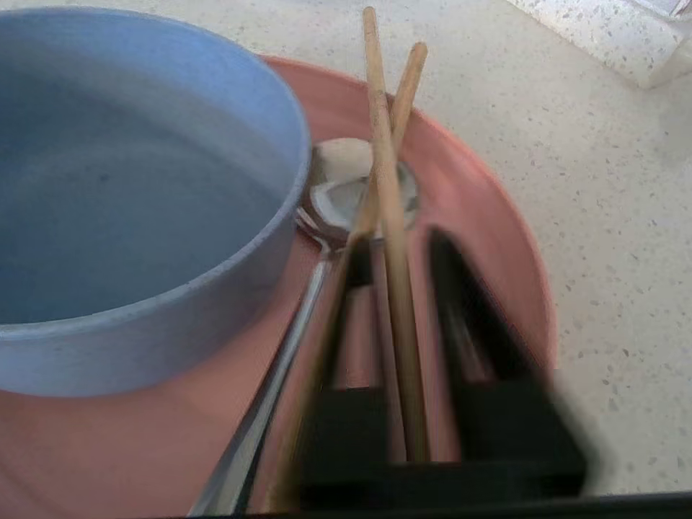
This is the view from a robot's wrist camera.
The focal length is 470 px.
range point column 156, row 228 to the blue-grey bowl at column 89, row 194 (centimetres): 2.6
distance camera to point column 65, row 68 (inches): 6.2
